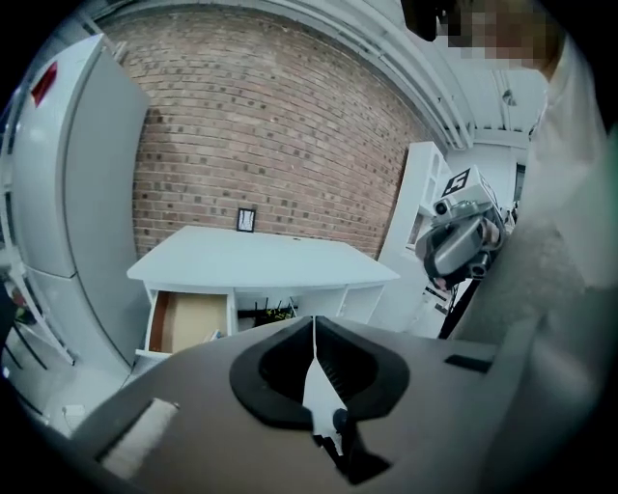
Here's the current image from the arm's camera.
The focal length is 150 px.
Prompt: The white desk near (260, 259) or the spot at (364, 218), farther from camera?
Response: The spot at (364, 218)

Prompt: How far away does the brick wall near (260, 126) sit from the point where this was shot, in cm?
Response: 74.1 cm

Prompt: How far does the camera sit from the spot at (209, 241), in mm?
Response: 642 mm

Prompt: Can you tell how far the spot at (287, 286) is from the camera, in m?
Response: 0.488 m

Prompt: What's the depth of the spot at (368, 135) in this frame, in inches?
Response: 41.2 in

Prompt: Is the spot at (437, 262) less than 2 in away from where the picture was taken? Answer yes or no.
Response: No

